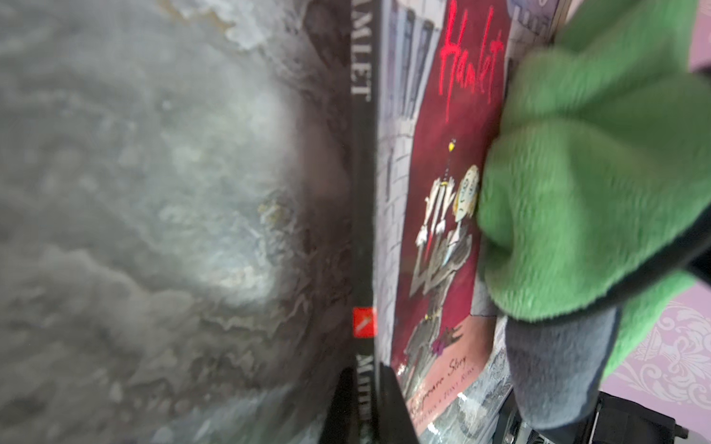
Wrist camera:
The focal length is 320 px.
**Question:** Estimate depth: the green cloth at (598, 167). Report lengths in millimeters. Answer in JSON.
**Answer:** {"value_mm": 106}

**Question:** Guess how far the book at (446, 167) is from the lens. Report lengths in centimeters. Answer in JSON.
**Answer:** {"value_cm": 11.1}

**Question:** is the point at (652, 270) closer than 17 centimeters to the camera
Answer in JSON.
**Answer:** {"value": true}

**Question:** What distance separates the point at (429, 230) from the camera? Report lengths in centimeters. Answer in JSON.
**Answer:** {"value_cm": 11.5}

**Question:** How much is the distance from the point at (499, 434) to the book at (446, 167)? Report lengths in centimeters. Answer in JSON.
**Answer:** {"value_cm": 36.1}

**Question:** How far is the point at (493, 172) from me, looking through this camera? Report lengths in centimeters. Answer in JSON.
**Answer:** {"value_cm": 12.7}

